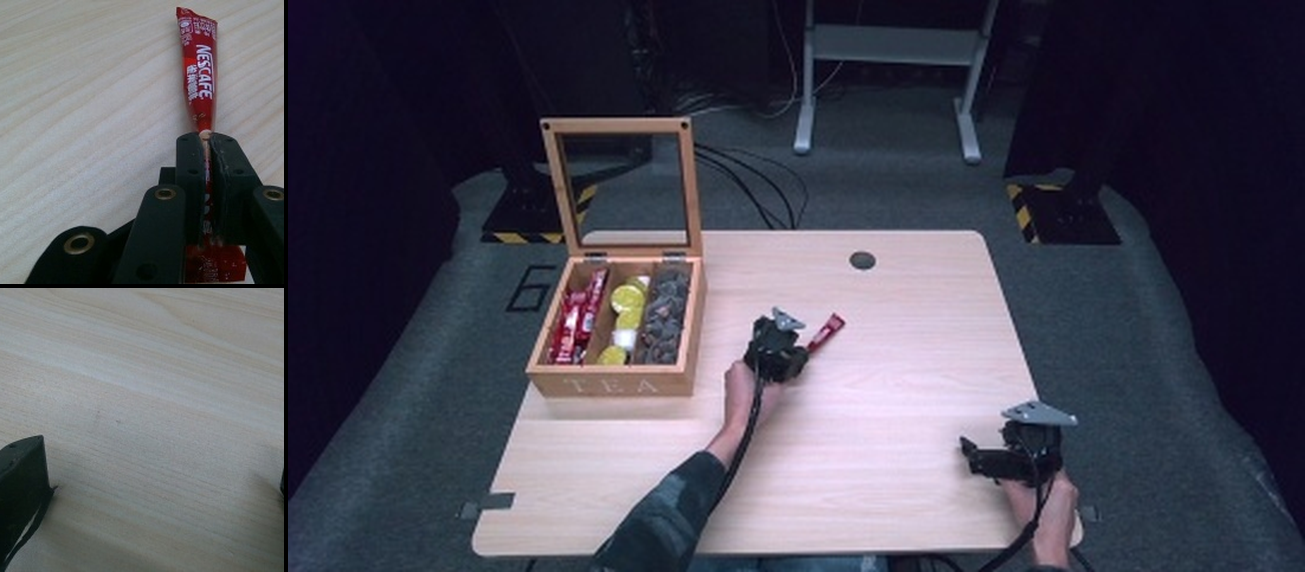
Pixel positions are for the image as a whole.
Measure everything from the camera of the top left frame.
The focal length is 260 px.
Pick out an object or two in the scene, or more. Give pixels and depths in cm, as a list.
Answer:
- red Nescafe stick sachet [200,77]: 11.9 cm

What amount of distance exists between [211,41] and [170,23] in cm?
4.7

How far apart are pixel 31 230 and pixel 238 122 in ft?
0.358

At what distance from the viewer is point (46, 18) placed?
0.584 feet

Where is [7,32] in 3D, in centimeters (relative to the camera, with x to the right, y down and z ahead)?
(-8.2, -6.8, 17.4)

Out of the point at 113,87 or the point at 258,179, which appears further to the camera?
the point at 113,87

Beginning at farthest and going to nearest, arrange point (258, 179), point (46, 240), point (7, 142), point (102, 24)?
point (102, 24) → point (7, 142) → point (46, 240) → point (258, 179)

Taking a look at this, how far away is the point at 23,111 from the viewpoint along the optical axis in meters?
0.144

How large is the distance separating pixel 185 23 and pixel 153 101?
0.156 feet

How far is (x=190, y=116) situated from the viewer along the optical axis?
0.116 meters

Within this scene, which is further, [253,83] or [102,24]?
[102,24]

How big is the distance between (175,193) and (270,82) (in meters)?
0.108

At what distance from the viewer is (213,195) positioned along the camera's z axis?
0.090 m

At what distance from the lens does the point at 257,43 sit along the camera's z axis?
6.19 inches

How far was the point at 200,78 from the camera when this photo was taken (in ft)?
0.388

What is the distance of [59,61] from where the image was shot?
16.0 centimetres

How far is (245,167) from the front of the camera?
0.078 m

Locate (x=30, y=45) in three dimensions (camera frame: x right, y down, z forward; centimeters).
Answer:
(-6.7, -5.8, 16.7)
